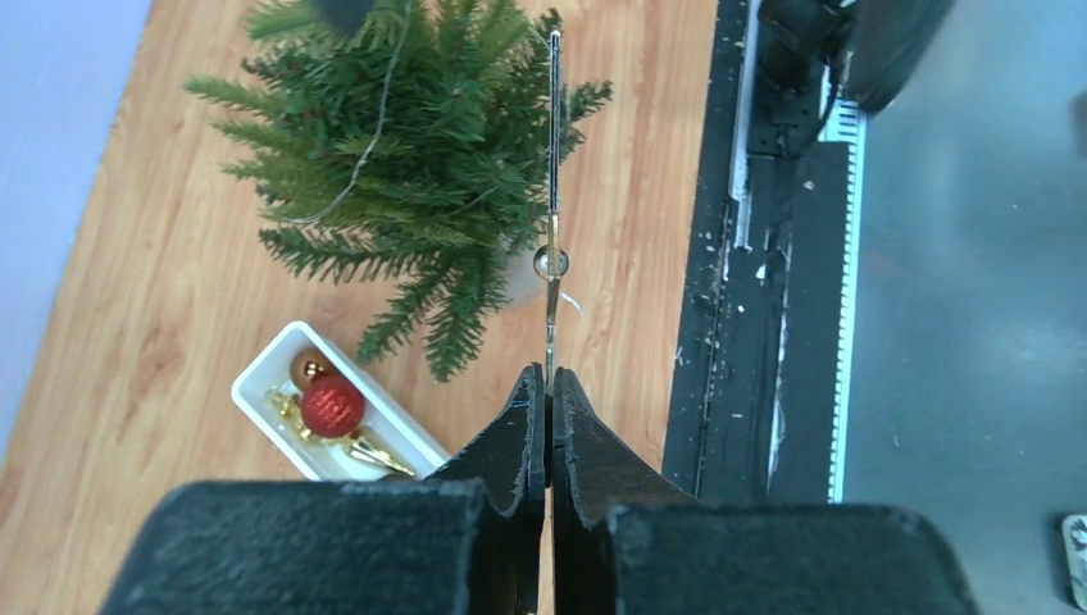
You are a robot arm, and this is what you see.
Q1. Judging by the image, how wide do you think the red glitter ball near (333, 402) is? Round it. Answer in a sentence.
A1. It measures about 5 cm.

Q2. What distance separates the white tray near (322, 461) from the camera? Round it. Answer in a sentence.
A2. The depth is 53 cm.

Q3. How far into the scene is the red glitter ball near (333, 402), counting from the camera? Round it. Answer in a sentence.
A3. It's 50 cm away.

